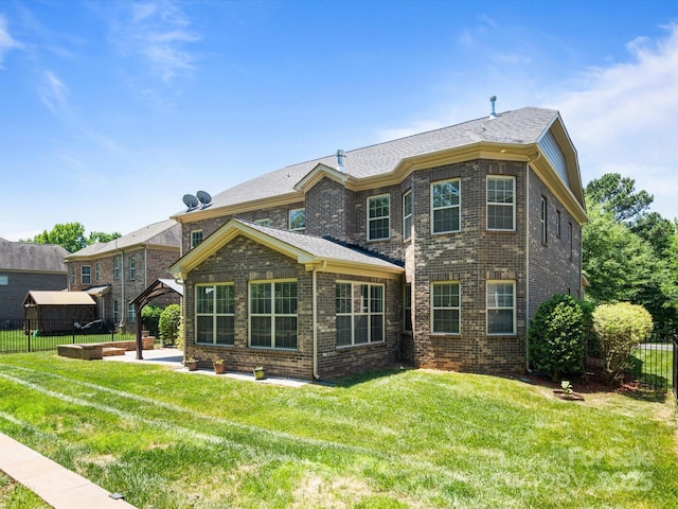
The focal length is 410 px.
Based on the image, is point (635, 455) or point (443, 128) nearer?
point (635, 455)

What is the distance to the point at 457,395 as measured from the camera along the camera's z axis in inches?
360

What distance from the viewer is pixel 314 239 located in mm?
12906

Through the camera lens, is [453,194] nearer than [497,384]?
No

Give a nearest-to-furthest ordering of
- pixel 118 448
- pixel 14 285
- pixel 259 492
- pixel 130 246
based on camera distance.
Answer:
pixel 259 492
pixel 118 448
pixel 130 246
pixel 14 285

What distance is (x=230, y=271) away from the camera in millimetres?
12375

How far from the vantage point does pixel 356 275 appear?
12039mm

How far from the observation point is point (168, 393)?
9.46 m

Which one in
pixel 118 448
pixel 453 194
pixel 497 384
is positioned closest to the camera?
pixel 118 448

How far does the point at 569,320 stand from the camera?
10805 mm

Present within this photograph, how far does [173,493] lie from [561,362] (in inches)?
387

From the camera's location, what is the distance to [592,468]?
5410 millimetres

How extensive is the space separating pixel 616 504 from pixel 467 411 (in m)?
3.57

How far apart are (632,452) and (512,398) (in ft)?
10.1

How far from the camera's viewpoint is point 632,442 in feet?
21.3

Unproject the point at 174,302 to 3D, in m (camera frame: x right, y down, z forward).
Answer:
(-10.70, 3.13, 26.59)

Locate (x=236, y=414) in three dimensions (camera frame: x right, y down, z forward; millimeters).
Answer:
(-1949, 3040, 7809)

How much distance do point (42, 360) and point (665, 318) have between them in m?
39.6

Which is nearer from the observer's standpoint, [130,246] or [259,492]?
[259,492]

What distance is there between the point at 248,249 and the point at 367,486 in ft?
27.6

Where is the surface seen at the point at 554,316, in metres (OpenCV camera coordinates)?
(5.81, 1.67, 11.05)

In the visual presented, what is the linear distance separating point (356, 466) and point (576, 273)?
18759mm

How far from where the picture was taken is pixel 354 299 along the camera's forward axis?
12109 mm
